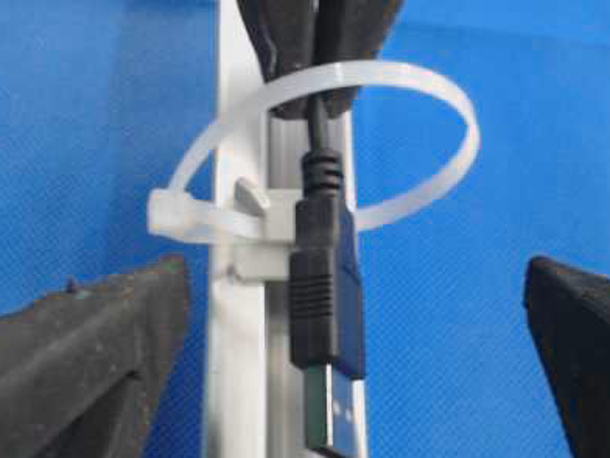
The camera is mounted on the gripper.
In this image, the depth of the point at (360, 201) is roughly 0.239 m.
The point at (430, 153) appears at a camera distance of 0.250 m.
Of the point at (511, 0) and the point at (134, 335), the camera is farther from the point at (511, 0).
